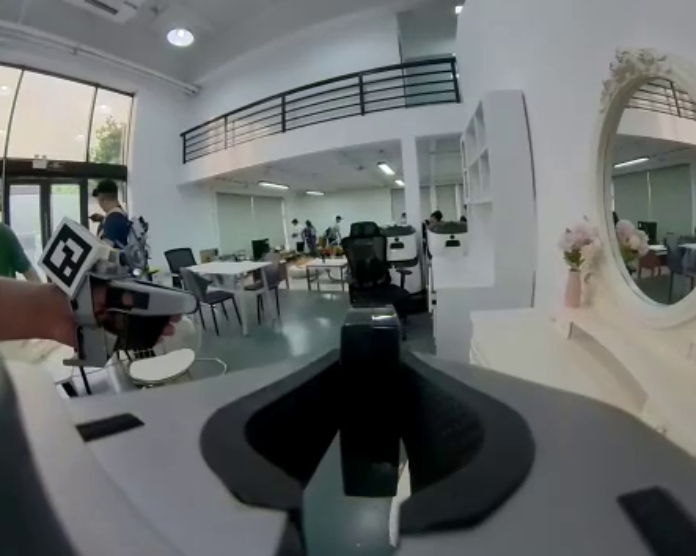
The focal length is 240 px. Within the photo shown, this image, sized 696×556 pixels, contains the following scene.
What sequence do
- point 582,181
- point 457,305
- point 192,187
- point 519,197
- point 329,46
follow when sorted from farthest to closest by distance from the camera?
point 192,187 > point 329,46 > point 457,305 > point 519,197 > point 582,181

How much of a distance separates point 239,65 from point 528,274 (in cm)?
679.2

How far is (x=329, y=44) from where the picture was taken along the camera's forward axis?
331.0 cm

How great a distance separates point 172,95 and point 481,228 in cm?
764.3

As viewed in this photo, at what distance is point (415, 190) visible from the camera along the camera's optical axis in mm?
3344

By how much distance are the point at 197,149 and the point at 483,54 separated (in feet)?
20.364

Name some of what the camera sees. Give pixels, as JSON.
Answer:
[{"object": "upright black makeup stick", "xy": [371, 369]}]

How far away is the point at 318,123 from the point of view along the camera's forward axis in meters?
3.657

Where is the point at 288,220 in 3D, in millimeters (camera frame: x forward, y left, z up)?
(6567, 1731, 1610)

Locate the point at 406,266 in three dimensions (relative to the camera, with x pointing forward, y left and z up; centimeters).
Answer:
(286.2, -71.5, 13.7)

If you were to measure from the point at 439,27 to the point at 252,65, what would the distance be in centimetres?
421.4

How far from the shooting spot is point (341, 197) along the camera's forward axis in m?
5.980

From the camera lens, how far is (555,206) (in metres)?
0.846

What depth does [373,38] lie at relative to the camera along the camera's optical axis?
304.4cm

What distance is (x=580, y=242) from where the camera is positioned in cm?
52.4

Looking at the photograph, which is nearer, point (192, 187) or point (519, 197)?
point (519, 197)

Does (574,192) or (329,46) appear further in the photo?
(329,46)

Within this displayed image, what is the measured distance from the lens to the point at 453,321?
4.611 feet
